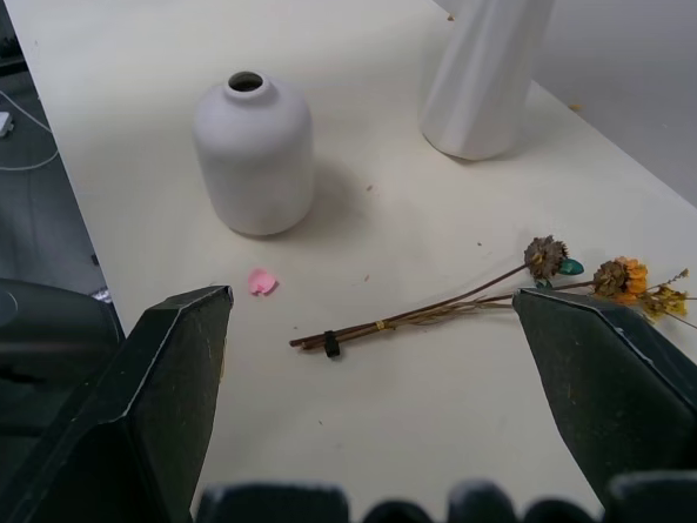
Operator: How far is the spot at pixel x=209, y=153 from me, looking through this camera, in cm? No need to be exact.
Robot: 25
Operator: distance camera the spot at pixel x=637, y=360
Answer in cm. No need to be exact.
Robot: 7
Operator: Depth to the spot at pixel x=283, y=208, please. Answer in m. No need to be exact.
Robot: 0.29
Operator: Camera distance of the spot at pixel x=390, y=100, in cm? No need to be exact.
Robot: 40
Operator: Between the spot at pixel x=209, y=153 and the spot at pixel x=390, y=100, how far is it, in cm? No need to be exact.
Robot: 20
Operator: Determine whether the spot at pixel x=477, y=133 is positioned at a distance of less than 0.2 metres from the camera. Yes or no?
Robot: No
